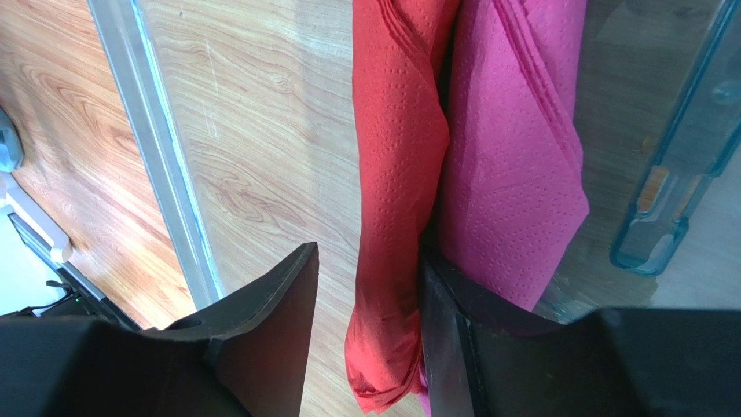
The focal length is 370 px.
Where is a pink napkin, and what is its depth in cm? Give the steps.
Location: (513, 157)
Edges: (446, 155), (582, 155)
Span in pixels = 582 - 446 = 136 px
Actual span ≈ 3.4 cm
Depth = focal length × actual span / span in pixels = 370 × 3.4 / 136 = 9.2 cm
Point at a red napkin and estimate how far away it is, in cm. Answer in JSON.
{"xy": [395, 148], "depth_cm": 10.1}
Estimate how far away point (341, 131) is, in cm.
16.6
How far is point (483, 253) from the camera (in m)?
0.111
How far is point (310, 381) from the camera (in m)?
0.303
